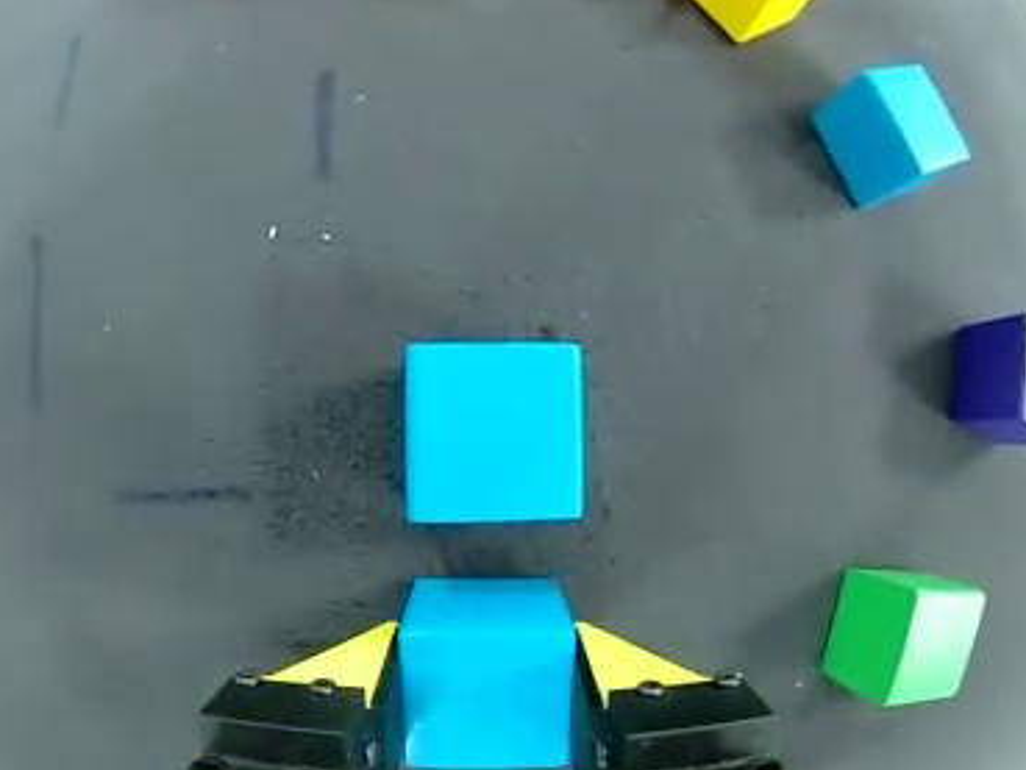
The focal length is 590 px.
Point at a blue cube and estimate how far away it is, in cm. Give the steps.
Position in the image: (493, 410)
Opposite edges: (494, 343), (494, 521)
Span in pixels = 521 - 343 = 178 px
True span ≈ 3.0 cm
Depth = focal length · true span / span in pixels = 590 · 3.0 / 178 = 9.9 cm
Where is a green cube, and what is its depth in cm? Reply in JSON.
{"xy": [907, 626], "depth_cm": 10.3}
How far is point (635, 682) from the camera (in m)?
0.08
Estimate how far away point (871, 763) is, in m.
0.13
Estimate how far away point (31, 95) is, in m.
0.12
